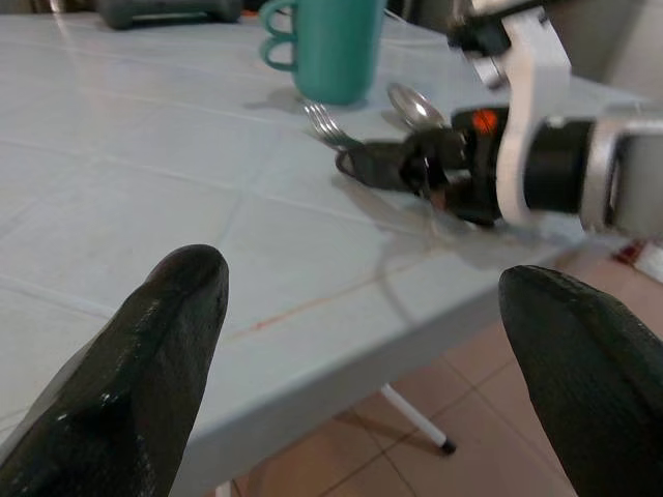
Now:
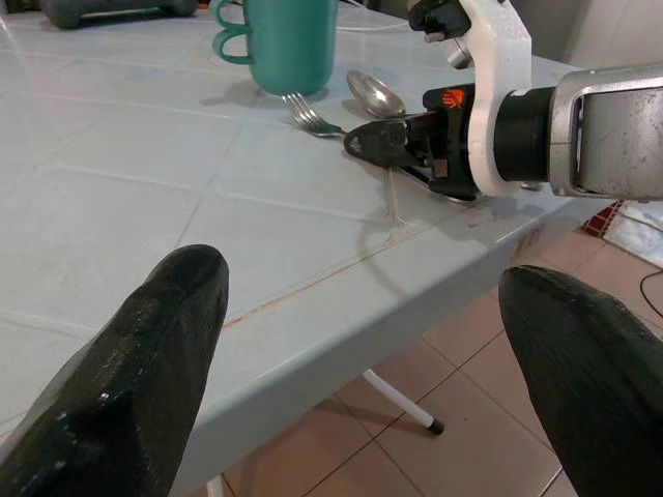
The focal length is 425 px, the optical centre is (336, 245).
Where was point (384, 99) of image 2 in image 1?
[424, 113]
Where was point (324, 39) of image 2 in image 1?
[368, 51]
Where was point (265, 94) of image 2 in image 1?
[306, 101]
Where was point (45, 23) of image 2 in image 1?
[98, 23]
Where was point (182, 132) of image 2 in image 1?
[225, 133]
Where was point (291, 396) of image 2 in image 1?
[321, 398]
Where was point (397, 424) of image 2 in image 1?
[409, 439]
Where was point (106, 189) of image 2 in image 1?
[151, 184]
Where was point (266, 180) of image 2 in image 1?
[305, 185]
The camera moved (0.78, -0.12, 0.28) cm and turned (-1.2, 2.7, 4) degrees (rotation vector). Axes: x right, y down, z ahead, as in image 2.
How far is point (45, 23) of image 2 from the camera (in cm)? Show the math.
In image 1: (98, 23)
Lens distortion: small
With the camera's turn undone = (98, 23) rotated by (1.2, -2.7, -4) degrees = (52, 23)
Disparity in x = 52 − 45 = 7 px, too small to triangulate
Depth ≈ 57.2 cm
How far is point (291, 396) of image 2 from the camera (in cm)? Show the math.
In image 1: (321, 398)
Lens distortion: small
With the camera's turn undone = (321, 398) rotated by (1.2, -2.7, -4) degrees = (311, 390)
Disparity in x = 311 − 291 = 20 px
Pixels from centre = 311 − 336 = -25 px
Depth = (focal length × move right − pixels from centre × move ahead) ÷ disparity = (425 × 0.78 − (-25) × 0.28) ÷ 20 = (331.5 − (-7)) ÷ 20 = 338.5 ÷ 20 = 16.9 cm
